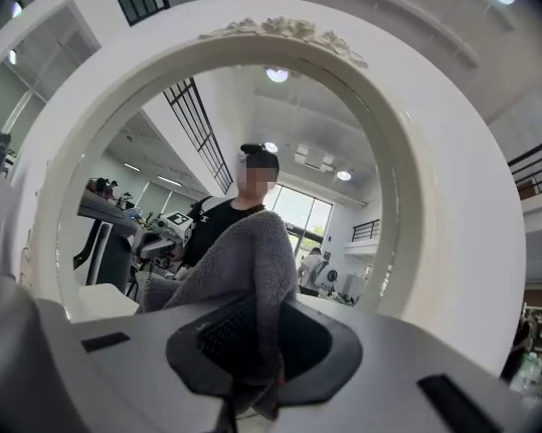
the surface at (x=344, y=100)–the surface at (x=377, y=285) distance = 26.4 cm
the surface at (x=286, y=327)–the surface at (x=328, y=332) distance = 3.8 cm
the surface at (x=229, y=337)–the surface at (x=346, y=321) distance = 6.2 cm
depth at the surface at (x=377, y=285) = 12.2 cm
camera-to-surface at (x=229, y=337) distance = 6.9 cm
